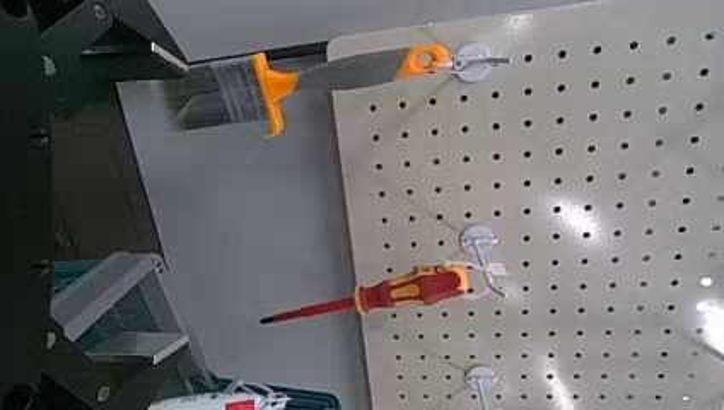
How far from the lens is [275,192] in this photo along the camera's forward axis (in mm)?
433

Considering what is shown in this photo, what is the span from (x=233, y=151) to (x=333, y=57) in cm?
16.1

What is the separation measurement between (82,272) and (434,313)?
12.97 inches

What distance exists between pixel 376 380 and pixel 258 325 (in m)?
0.171

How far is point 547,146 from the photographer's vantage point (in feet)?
1.156

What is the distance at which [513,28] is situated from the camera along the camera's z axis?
32.8cm

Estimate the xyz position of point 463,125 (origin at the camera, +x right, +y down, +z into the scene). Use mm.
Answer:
(96, -81, 357)

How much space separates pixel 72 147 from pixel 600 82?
1.717ft

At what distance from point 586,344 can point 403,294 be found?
0.806ft

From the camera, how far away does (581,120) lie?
0.342 metres

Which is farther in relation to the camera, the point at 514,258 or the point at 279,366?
the point at 279,366

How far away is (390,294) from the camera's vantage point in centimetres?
31.6

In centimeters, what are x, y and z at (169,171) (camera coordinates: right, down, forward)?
(-23.4, -4.6, 44.4)

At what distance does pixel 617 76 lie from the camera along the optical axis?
0.327 meters

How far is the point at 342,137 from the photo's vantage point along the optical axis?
376 mm

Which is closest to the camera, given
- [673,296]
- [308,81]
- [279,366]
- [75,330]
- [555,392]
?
[75,330]

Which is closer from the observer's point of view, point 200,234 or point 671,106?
point 671,106

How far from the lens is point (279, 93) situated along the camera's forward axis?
0.290m

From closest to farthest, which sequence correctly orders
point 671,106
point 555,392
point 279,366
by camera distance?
point 671,106 → point 555,392 → point 279,366

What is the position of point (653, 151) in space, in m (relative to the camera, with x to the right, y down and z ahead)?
(0.268, -0.054, 0.341)

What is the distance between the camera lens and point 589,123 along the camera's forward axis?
342 mm

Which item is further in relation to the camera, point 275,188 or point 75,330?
point 275,188

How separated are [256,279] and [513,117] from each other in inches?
13.86
